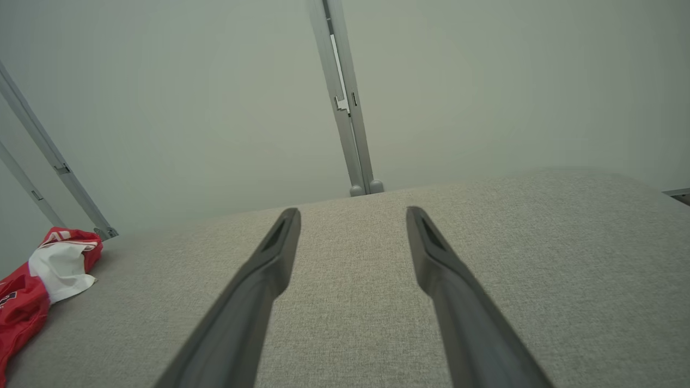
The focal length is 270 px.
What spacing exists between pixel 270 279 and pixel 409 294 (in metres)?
0.206

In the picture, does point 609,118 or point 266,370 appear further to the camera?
point 609,118

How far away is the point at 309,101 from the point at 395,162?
28.4 centimetres

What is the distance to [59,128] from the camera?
0.792m

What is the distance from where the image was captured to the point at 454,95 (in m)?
0.657

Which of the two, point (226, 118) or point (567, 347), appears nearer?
point (567, 347)

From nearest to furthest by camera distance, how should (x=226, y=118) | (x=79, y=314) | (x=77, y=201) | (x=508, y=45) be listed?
(x=79, y=314) < (x=508, y=45) < (x=226, y=118) < (x=77, y=201)

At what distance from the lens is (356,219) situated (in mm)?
395

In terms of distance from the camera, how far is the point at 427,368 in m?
0.196

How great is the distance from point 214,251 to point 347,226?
0.661ft

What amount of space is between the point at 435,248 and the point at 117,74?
3.107 feet

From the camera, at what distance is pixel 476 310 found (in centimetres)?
6.6

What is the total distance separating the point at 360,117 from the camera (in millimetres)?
708

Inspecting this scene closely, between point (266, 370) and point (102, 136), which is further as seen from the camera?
point (102, 136)

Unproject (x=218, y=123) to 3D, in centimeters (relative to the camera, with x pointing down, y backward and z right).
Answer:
(-19.3, -73.9, -34.6)

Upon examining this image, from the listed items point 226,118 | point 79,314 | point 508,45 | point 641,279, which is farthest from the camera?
point 226,118

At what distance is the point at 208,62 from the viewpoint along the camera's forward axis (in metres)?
0.668

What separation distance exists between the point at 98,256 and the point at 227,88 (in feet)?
1.535

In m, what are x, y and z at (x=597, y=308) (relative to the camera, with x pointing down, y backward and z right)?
(0.090, -0.204, 0.198)

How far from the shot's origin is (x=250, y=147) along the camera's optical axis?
2.503ft

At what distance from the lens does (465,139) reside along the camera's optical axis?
70.2 centimetres

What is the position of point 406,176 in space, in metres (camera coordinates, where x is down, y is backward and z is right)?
(-0.050, -0.769, 0.177)

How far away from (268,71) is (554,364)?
28.56 inches
